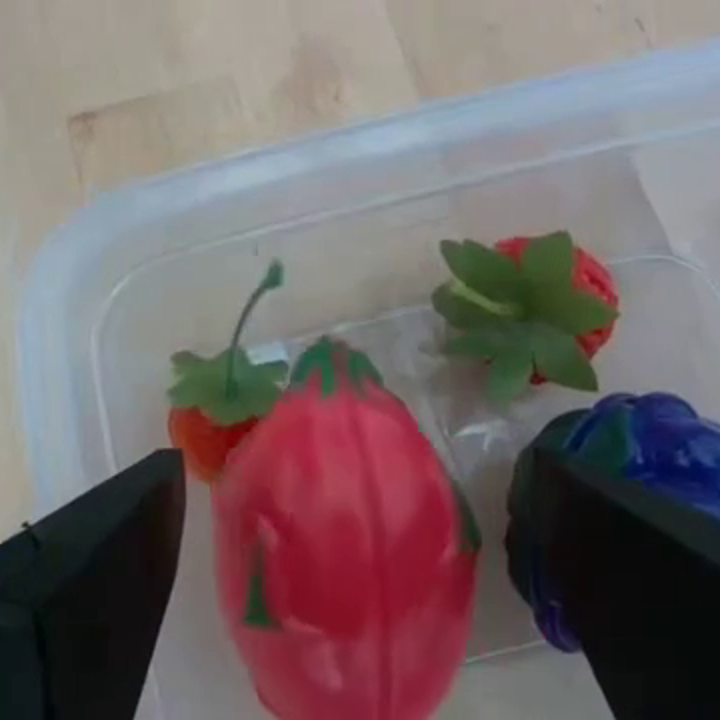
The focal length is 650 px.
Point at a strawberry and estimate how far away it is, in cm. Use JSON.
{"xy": [531, 301], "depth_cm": 12.5}
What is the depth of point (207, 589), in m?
0.148
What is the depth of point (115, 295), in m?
0.164
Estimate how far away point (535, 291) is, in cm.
12.4
